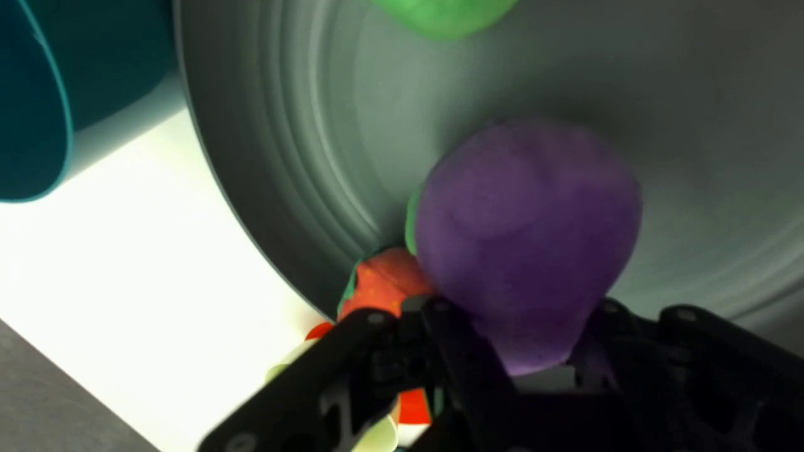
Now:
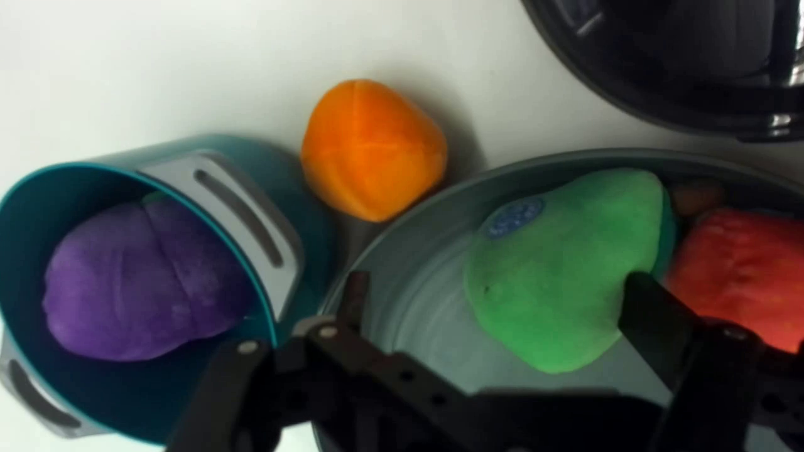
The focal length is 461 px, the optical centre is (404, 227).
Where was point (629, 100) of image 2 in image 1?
out of view
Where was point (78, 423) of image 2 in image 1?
out of view
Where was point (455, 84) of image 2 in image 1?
out of view
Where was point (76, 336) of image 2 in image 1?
out of view
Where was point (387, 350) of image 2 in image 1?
[301, 98]
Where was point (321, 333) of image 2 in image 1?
on the gripper
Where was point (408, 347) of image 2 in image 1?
[326, 90]
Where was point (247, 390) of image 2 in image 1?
on the gripper
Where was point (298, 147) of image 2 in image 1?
out of view
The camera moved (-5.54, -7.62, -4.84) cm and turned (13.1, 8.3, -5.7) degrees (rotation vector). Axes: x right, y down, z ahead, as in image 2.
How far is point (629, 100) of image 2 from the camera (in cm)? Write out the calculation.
Match in image 1: out of view, so can't triangulate
Depth by eye: about 9.8 cm
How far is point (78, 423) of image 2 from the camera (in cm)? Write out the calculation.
Match in image 1: out of view, so can't triangulate
Depth by eye: about 19.1 cm
